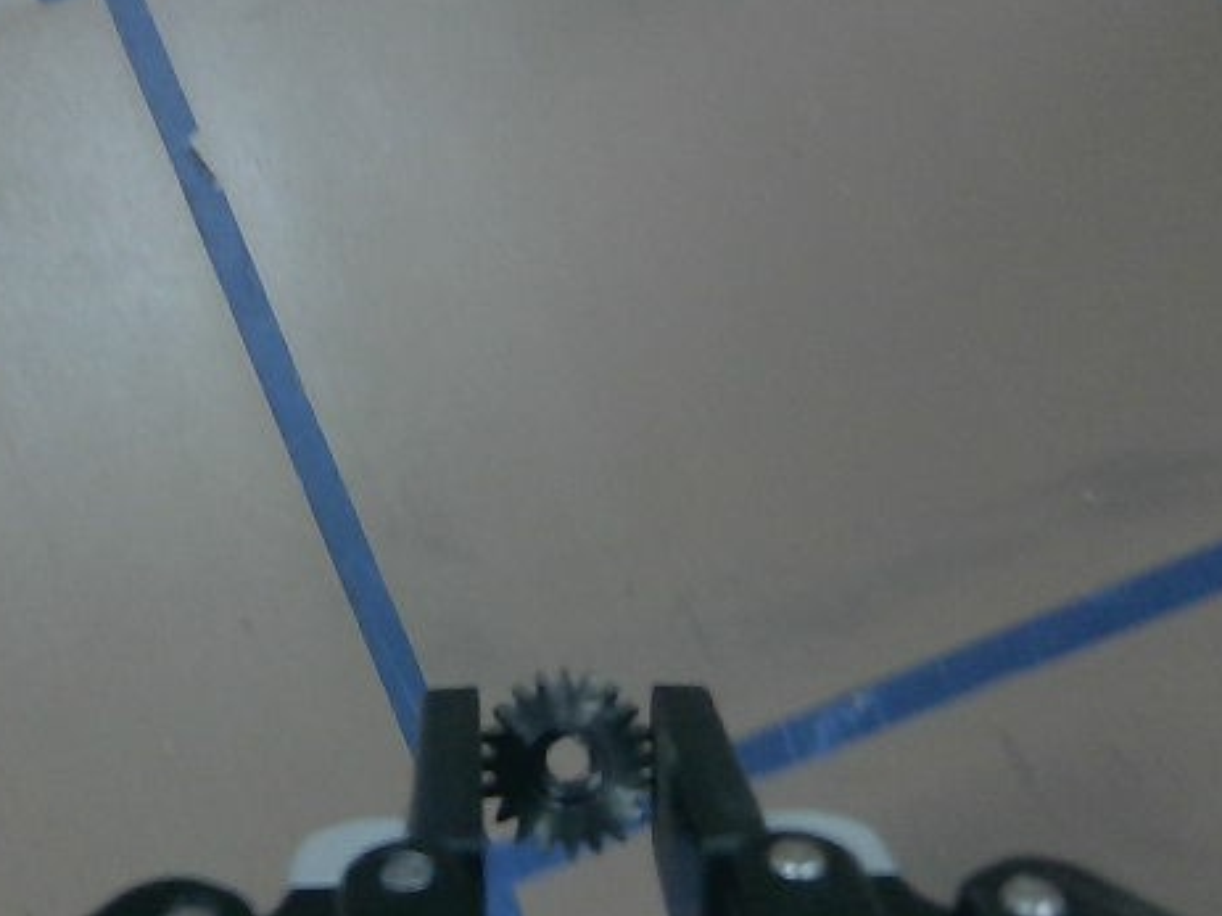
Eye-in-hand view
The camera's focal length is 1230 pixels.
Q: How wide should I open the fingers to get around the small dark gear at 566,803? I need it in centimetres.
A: roughly 1.9 cm
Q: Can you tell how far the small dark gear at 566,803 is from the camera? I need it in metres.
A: roughly 0.139 m
